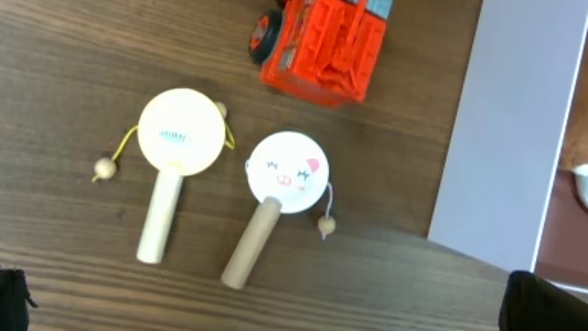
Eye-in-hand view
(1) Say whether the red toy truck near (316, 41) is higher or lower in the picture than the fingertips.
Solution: Higher
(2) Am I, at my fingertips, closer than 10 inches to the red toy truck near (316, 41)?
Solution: Yes
